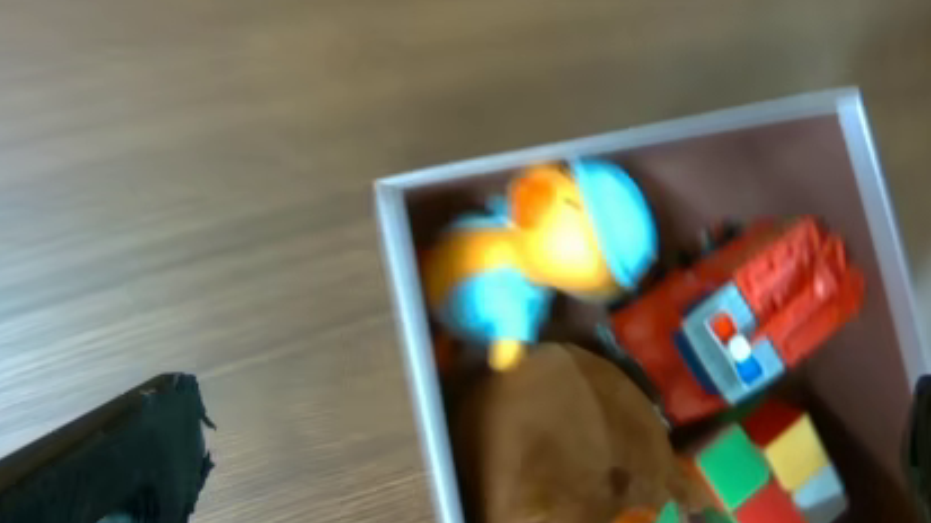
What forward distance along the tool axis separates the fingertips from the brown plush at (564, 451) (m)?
Around 0.10 meters to go.
